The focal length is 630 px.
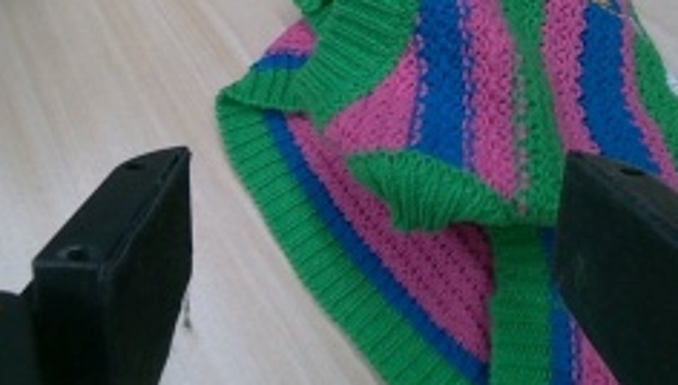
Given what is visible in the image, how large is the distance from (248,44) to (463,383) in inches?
5.73

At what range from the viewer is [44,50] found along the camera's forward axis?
25.8 centimetres

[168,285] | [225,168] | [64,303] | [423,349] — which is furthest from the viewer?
[225,168]

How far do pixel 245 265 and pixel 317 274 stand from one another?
25mm

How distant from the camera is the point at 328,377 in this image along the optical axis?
19.7cm

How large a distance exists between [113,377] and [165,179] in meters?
0.029

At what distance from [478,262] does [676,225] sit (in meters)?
0.124

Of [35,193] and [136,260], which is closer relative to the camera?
[136,260]

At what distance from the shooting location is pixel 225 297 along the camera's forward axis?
21.0 cm

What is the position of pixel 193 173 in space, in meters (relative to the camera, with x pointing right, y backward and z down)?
(-0.053, -0.227, -0.007)

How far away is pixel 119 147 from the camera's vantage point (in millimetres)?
236

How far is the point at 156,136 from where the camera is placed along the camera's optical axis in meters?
0.235

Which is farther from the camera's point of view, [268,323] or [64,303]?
[268,323]

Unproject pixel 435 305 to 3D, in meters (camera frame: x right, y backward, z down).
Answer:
(0.029, -0.197, 0.034)

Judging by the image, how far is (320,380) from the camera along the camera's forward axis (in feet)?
0.648

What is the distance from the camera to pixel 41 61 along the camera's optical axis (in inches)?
10.09

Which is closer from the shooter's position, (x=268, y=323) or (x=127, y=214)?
(x=127, y=214)

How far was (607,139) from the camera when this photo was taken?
17.9 cm

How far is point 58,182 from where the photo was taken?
9.25 inches

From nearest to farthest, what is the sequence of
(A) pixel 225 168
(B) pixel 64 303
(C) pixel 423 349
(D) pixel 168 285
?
(B) pixel 64 303
(D) pixel 168 285
(C) pixel 423 349
(A) pixel 225 168

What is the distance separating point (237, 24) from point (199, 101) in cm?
3.7

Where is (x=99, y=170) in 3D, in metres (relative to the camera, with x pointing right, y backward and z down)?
(-0.091, -0.234, -0.008)
